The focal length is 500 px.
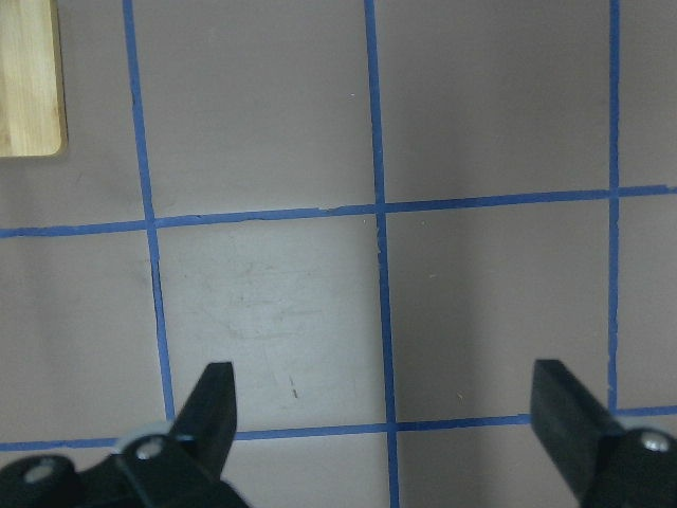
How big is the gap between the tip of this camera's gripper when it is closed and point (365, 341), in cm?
37.0

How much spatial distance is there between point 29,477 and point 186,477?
0.097ft

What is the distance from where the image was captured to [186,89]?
494 millimetres

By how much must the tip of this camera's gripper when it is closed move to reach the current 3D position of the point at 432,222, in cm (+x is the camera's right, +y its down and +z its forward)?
(7.6, -6.9, 35.0)

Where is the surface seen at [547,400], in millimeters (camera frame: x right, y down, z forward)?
(54, 40, 132)

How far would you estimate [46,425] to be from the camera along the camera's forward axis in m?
0.54

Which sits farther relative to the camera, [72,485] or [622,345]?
[622,345]

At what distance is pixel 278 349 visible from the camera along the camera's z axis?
1.728 ft

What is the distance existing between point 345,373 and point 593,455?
0.43m

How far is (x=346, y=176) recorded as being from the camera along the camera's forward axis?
50.4cm

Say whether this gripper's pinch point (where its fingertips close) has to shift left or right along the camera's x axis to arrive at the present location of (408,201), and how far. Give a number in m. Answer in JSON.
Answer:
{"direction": "right", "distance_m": 0.052}

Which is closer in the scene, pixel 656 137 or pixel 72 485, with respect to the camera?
pixel 72 485

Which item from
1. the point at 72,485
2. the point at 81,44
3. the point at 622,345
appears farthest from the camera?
the point at 622,345

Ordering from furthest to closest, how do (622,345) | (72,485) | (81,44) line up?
1. (622,345)
2. (81,44)
3. (72,485)

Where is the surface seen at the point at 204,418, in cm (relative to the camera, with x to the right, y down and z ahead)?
(-3.3, 3.9, 11.6)

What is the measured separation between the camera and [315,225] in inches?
20.09

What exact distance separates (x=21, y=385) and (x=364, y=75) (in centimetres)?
49.0

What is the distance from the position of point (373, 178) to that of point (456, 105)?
0.359 ft

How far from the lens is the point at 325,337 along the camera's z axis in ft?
1.72

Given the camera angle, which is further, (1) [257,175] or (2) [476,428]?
(2) [476,428]

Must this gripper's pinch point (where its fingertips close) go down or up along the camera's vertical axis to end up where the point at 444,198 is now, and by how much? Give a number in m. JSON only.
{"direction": "up", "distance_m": 0.094}

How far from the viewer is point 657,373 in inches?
20.80

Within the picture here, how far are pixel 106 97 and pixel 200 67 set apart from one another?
0.10 m

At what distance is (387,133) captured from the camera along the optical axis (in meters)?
0.50

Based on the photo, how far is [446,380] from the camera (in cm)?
53.0

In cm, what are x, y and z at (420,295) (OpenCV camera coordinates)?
(7.7, 4.6, 51.9)

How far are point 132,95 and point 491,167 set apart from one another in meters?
0.37
